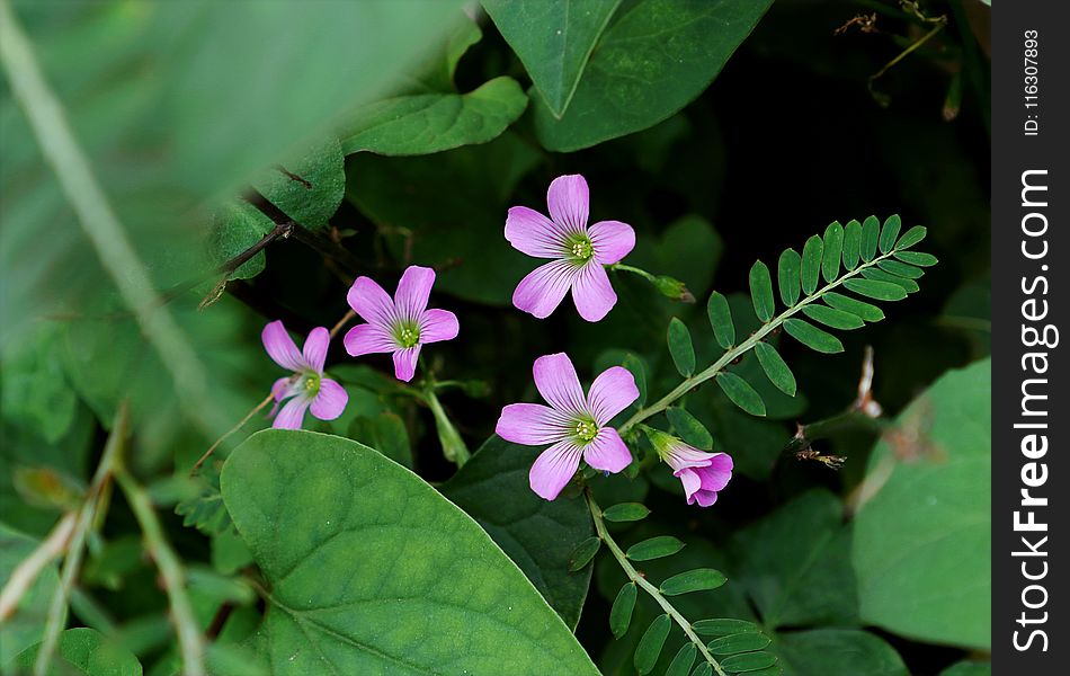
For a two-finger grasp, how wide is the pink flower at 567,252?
0.02 m
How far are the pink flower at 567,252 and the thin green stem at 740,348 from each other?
0.03 m
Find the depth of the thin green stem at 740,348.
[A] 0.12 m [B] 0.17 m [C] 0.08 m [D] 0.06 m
[B]
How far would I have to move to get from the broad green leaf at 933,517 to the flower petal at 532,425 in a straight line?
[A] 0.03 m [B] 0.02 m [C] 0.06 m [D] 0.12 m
[C]
